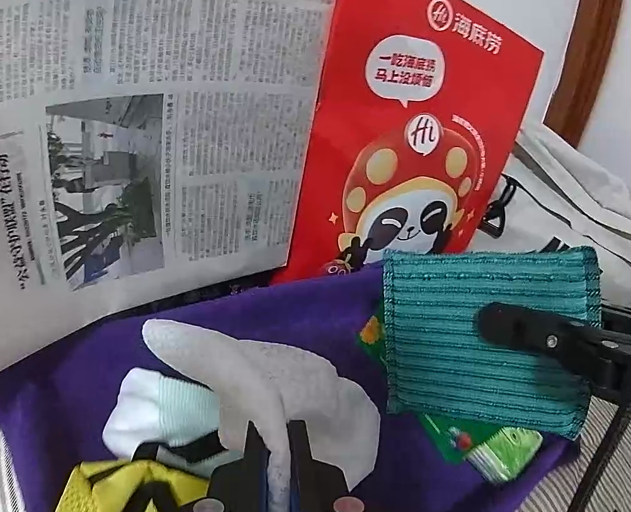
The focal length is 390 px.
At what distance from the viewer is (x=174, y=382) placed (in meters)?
0.189

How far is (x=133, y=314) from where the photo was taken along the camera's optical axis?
219mm

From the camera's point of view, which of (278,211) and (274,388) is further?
(278,211)

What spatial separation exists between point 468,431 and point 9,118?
0.314m

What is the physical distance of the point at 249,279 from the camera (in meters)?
0.277

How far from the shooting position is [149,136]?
0.183 metres

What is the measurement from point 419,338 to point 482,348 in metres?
0.034

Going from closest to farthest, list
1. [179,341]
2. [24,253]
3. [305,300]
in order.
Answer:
[179,341]
[24,253]
[305,300]

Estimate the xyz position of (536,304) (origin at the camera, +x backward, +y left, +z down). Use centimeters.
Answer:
(-15.8, -10.3, 1.7)

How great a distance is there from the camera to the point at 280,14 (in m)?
0.186

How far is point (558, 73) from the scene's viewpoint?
53.3cm

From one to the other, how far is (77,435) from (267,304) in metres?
0.150

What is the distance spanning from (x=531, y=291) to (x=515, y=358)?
0.107 feet

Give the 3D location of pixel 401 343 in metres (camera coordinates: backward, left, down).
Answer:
(-0.198, -0.046, 0.045)

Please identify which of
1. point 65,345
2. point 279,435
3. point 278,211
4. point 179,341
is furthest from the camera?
point 278,211

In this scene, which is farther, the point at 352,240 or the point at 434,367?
the point at 352,240

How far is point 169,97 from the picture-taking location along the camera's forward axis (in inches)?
7.01

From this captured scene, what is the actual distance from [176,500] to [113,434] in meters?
0.055

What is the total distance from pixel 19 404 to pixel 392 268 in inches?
8.57

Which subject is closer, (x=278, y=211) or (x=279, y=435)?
(x=279, y=435)

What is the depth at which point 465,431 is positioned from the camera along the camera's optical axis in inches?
8.61

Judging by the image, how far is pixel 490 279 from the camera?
0.174 metres

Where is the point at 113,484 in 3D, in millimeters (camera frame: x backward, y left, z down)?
(-117, 79, 88)
